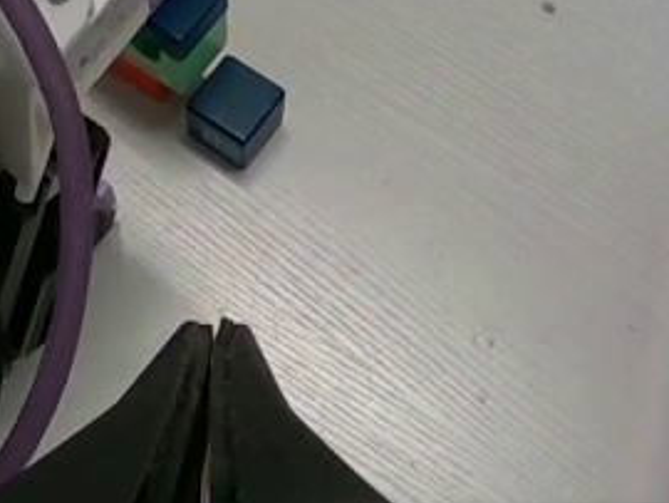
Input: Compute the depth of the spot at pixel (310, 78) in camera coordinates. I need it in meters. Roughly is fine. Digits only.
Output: 0.42
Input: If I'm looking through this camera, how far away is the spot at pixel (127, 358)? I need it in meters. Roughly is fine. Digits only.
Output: 0.38
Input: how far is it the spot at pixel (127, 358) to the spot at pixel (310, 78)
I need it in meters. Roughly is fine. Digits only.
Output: 0.14
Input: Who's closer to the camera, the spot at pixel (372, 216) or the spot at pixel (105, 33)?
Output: spot at pixel (105, 33)
